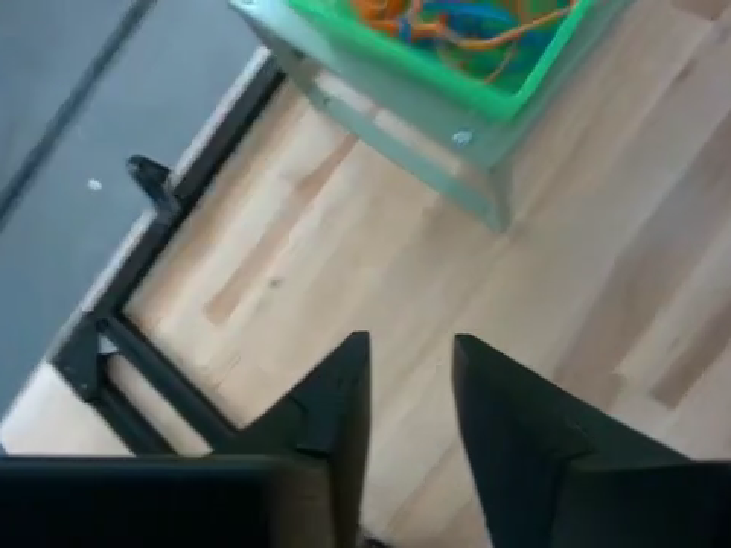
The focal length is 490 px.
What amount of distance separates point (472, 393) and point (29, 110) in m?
2.326

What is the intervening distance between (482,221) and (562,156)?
7.8 cm

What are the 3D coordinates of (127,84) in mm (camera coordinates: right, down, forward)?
(-856, -681, 1764)

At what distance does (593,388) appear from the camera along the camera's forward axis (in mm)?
345

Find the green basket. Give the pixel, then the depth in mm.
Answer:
(485, 92), 230 mm

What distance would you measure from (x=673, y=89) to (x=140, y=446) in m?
0.510

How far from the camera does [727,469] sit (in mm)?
36

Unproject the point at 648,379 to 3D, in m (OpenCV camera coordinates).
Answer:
(0.195, 0.073, 0.337)

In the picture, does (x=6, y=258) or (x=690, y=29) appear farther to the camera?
(x=6, y=258)

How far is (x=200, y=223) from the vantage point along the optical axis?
0.459 metres

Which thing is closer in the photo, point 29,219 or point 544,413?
point 544,413

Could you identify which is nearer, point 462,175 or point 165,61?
point 462,175

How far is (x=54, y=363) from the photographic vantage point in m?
0.454

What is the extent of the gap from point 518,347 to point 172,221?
319 mm

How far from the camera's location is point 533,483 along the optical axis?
0.066 metres

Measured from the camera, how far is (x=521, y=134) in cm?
25.0

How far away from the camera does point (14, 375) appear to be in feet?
5.617

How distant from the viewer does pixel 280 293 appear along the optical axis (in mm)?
425
